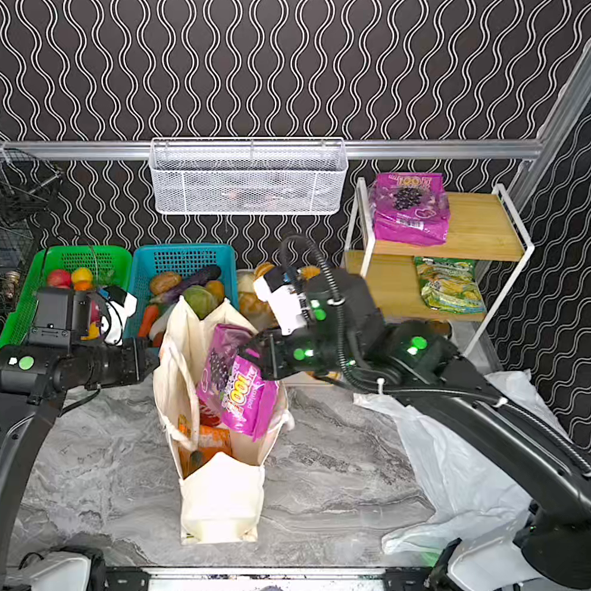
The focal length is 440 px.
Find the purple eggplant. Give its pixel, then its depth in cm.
(211, 272), 116.0 cm
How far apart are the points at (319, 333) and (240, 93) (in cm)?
62.2
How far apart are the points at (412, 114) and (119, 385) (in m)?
0.80
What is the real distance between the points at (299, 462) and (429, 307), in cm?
43.2
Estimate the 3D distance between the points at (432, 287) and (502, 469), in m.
0.58
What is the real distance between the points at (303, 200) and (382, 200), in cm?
15.8
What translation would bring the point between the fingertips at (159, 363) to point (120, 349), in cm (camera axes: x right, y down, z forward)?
-4.1, -2.7, -9.0
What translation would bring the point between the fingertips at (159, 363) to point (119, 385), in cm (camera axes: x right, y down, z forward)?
-4.1, 2.4, -9.1
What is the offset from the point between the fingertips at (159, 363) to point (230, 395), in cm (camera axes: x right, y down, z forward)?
11.5, 4.4, -5.2
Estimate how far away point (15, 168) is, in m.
1.01
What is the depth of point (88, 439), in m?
0.94
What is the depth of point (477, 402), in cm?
44.3
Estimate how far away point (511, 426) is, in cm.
43.4
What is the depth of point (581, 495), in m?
0.41
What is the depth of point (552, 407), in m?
0.92
